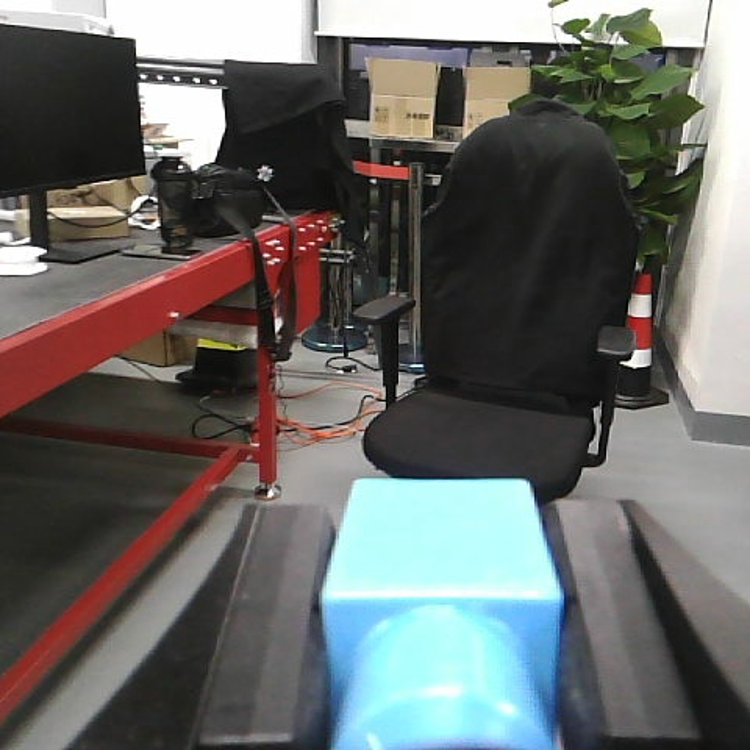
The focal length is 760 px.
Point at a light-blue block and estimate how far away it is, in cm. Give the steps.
Location: (442, 594)
Opposite edges: (324, 614), (561, 614)
Span in the image = 561 − 324 = 237 px
Actual span ≈ 2.6 cm
Depth = focal length × actual span / span in the image = 760 × 2.6 / 237 = 8.3 cm
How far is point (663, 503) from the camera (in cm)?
239.3
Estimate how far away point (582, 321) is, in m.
1.784
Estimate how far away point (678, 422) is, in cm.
274.9
